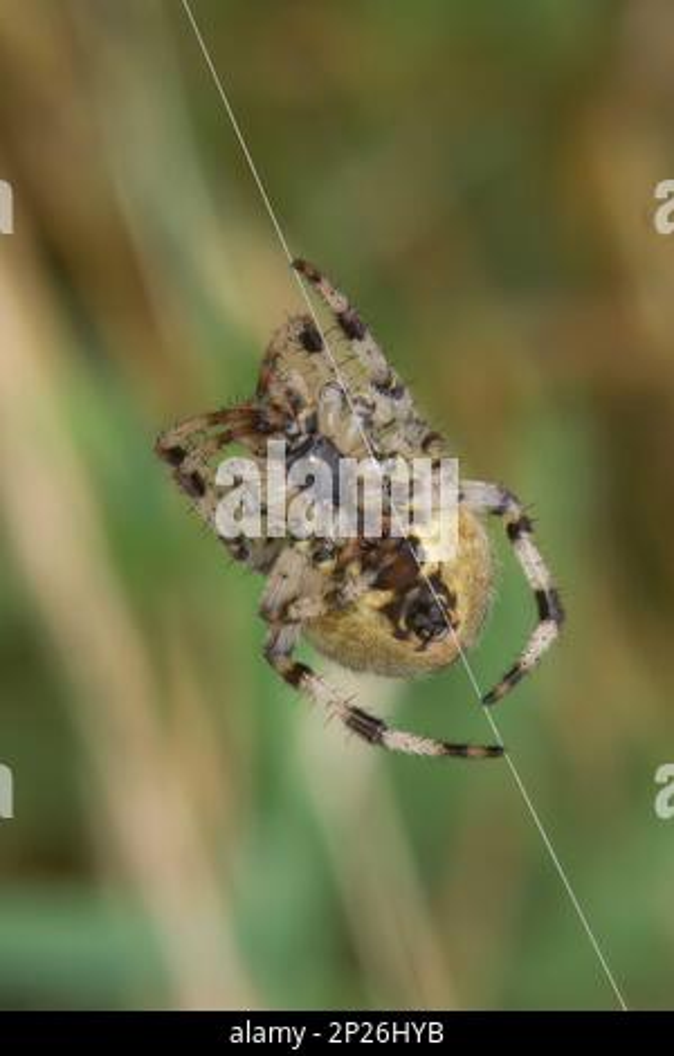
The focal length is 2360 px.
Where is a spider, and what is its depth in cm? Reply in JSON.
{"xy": [362, 571], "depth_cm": 10.9}
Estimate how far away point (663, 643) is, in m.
0.156
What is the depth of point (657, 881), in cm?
14.9
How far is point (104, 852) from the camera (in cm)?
14.3
